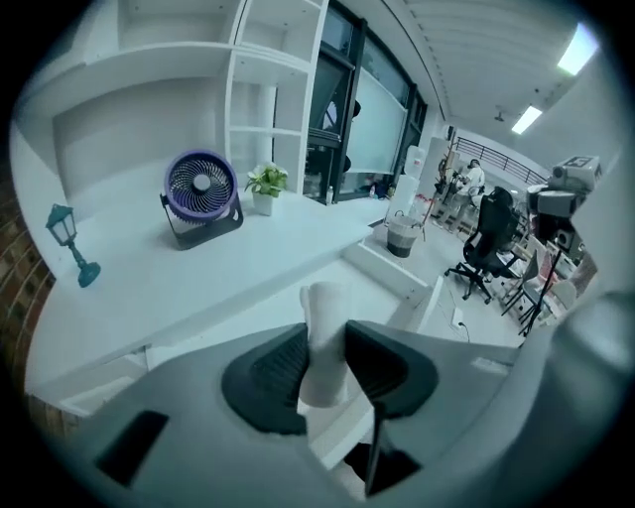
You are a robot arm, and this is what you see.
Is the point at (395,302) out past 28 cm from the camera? Yes
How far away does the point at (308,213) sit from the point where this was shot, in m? It's roughly 0.471 m from the lens.
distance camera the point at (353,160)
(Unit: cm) 164.2 cm.
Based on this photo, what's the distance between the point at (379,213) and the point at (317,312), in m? It's about 2.289 m.
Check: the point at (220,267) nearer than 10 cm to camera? No
